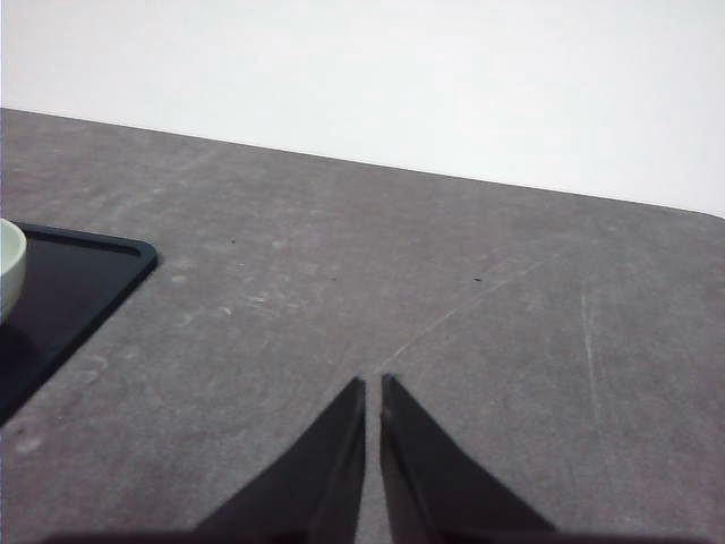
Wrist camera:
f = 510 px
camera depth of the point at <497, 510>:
71 mm
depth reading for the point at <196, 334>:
348 mm
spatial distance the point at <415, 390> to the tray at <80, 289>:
249 mm
